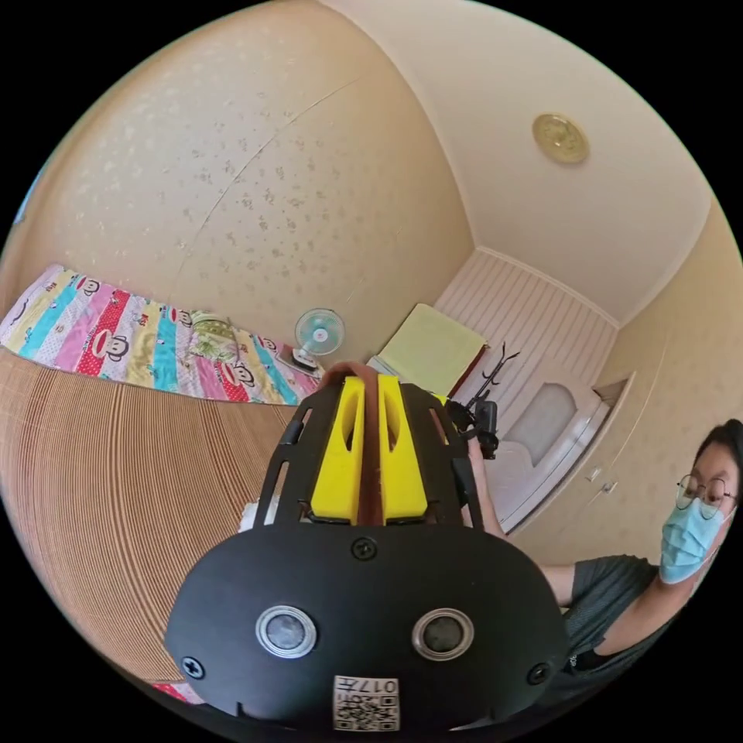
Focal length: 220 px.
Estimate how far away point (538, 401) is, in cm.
198.0
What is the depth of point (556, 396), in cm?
188.7
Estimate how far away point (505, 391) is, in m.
2.14
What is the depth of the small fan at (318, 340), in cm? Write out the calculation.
Physical size ≈ 32.6 cm
Edge pixels: (299, 321), (331, 353)
Size in the image = √((331 - 299)² + (353 - 321)²) = 45 px
Distance from the camera = focal length · physical size / size in the image = 220 · 32.6 / 45 = 159.4 cm
